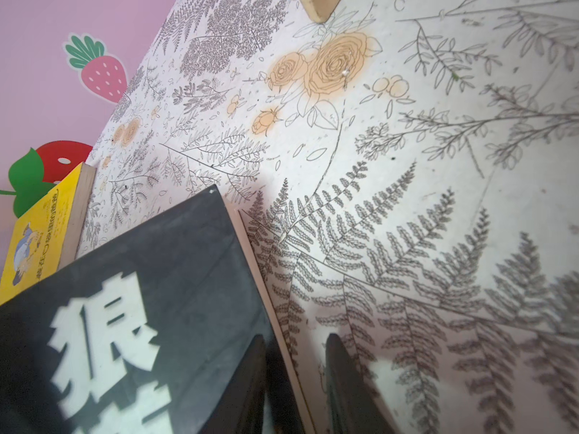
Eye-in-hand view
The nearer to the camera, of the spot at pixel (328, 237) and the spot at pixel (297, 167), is the spot at pixel (328, 237).
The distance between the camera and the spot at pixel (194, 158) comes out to 20.4 centimeters.
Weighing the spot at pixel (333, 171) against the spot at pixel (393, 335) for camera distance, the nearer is the spot at pixel (393, 335).
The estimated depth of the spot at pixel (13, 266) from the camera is 37.0 centimeters.
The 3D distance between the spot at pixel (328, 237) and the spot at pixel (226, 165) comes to 9.9 centimeters.
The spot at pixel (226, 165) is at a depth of 17.7 centimeters.
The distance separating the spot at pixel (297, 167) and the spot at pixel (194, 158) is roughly 10.8 centimeters.
